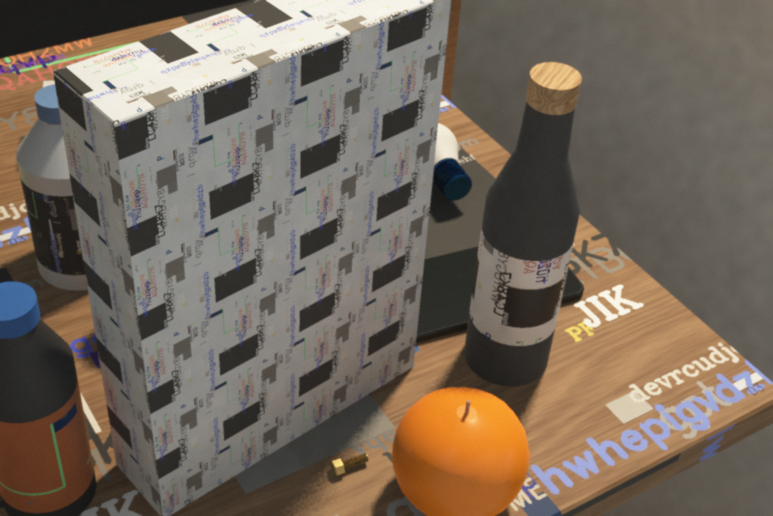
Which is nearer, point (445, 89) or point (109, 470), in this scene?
point (109, 470)

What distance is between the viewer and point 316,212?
2.025 ft

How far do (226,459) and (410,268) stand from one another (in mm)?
165

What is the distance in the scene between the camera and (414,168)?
2.156 ft

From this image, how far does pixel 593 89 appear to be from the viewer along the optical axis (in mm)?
1189

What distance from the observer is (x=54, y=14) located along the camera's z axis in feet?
3.762

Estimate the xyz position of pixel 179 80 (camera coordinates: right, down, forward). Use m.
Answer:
(-0.096, -0.082, 0.517)

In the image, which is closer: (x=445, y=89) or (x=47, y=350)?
(x=47, y=350)

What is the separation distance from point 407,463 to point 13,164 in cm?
47.4

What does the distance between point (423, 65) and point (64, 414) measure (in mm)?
276

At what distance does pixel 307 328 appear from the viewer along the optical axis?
670mm

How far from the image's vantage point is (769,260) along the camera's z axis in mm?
1046

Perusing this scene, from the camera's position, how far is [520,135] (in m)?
0.671

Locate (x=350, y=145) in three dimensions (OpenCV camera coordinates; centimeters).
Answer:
(-1.9, -6.1, 60.6)

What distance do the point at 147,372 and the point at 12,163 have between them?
415 mm

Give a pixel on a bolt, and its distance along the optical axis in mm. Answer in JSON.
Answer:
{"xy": [347, 463], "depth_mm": 707}

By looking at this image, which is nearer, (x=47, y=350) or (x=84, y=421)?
(x=47, y=350)

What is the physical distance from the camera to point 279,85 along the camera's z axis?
544 millimetres
